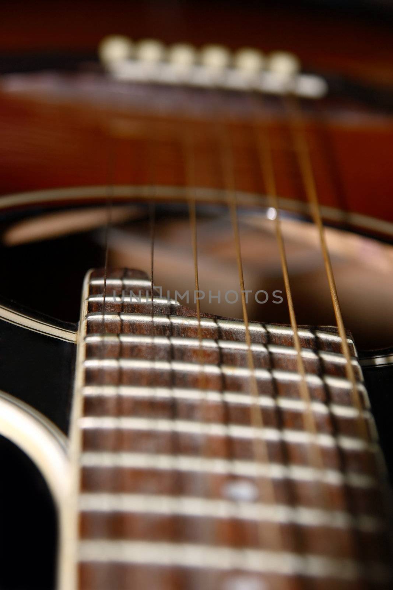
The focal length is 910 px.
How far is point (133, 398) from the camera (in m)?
0.171
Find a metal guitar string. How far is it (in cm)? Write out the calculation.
Pixel: (253, 383)
Edges: (214, 97), (274, 546)
Apparent span = √((274 − 214)² + (546 − 97)²) = 453 px
Actual span ≈ 9.0 cm
Depth = focal length × actual span / apparent span = 910 × 9.0 / 453 = 18.1 cm
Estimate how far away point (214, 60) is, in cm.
26.0
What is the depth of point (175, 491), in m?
0.158
